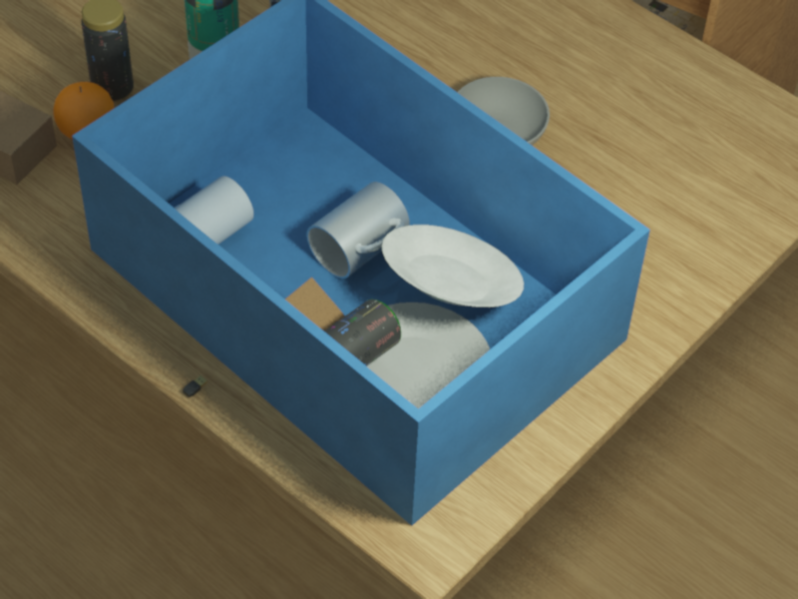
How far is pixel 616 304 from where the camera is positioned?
7.345ft

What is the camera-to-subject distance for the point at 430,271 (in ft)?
7.570

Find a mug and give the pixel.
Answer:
(356,230)

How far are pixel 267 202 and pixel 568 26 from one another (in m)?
0.565

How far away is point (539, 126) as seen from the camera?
2.547 meters

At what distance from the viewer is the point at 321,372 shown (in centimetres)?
210.0

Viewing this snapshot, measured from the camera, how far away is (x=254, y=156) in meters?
2.521

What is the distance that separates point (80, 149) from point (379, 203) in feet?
1.296

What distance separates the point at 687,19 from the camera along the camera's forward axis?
11.434 ft

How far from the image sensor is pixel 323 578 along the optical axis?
299.7 cm

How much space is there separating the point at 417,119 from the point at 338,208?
158 mm

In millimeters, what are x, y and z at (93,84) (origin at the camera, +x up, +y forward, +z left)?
(298, 2504, 424)

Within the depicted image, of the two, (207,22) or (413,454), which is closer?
(413,454)

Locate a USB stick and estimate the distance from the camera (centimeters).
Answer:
(194, 386), 226.8 centimeters

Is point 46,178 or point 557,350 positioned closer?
point 557,350

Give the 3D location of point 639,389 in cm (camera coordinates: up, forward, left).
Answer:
(-11.5, 229.5, -30.6)

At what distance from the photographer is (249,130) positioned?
8.219ft

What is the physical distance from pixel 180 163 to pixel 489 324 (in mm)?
471

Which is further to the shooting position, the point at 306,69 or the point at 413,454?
the point at 306,69
